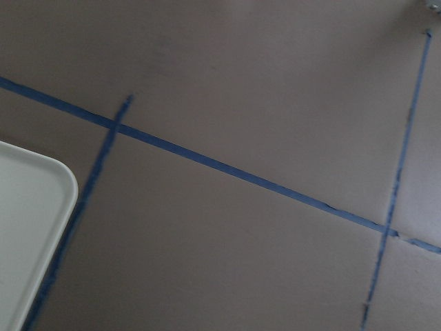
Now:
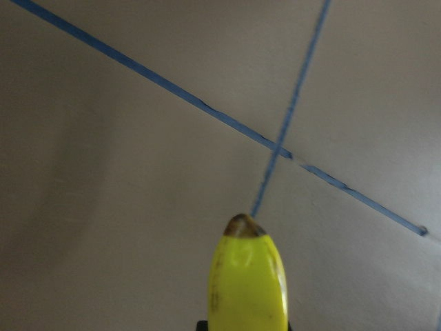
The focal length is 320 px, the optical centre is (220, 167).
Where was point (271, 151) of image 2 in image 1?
[382, 233]
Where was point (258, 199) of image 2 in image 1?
[375, 277]
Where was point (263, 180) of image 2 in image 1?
[378, 260]
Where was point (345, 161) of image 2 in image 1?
[440, 228]
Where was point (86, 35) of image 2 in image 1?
[241, 170]
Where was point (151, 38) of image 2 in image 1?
[286, 159]
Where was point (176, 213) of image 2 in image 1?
[316, 302]
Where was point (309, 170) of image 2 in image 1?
[412, 243]
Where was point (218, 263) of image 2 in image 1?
out of view
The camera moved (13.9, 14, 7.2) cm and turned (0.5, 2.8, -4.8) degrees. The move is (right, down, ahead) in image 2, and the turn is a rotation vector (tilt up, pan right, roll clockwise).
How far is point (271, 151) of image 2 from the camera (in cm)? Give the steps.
Same point in image 1: (382, 233)
Lens distortion: small
Without the rotation = (382, 233) rotated by (-0.5, -2.8, 4.8) degrees = (357, 247)
Shift in y = 247 - 151 = 96 px
Pixels from centre = 247 - 167 = 80 px
Depth = (focal length * move down - pixels from centre * move ahead) / shift = (320 * 14 - 80 * 7.2) / 96 = (4480 - 576) / 96 = 3904 / 96 = 40.7 cm
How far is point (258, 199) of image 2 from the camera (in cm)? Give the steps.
Same point in image 1: (375, 277)
Lens distortion: small
Without the rotation = (375, 277) rotated by (-0.5, -2.8, 4.8) degrees = (347, 289)
Shift in y = 289 - 199 = 90 px
Pixels from centre = 289 - 167 = 122 px
Depth = (focal length * move down - pixels from centre * move ahead) / shift = (320 * 14 - 122 * 7.2) / 90 = (4480 - 878.4) / 90 = 3601.6 / 90 = 40.0 cm
